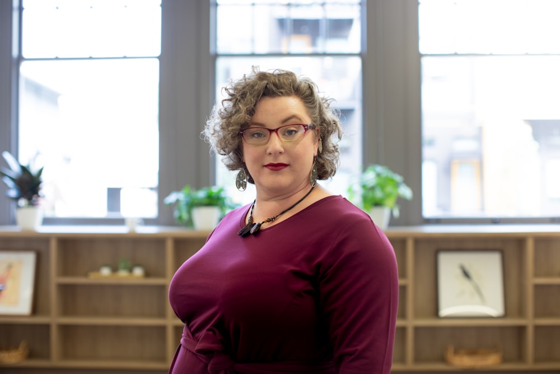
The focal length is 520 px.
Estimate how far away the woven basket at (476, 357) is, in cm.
339.3
